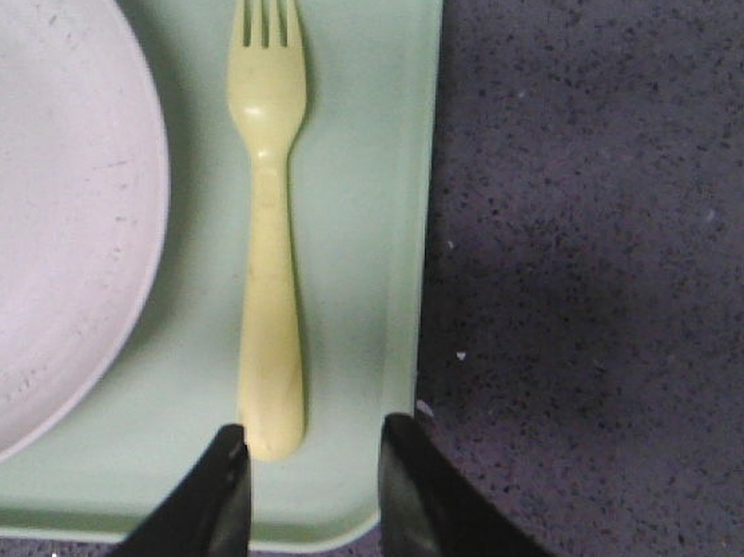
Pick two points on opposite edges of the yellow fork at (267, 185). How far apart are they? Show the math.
True size ≈ 14.5 cm
Opposite edges: (267, 23), (267, 458)
Size in the image = 458 − 23 = 435 px
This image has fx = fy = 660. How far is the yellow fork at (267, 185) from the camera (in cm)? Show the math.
Depth = focal length × true size ÷ size in the image = 660 × 14.5 ÷ 435 = 22.0 cm
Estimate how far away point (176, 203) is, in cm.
22.4
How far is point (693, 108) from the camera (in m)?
0.230
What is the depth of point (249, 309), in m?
0.219
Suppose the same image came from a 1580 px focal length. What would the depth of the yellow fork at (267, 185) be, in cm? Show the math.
Depth = focal length × true size ÷ size in the image = 1580 × 14.5 ÷ 435 = 52.7 cm
